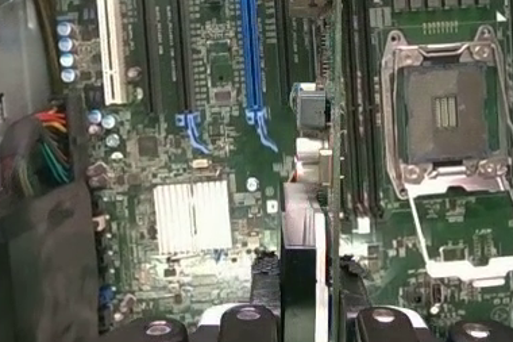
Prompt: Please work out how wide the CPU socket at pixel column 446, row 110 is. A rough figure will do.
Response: Roughly 8 cm

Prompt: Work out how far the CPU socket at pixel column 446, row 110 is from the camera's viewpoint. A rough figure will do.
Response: Roughly 32 cm

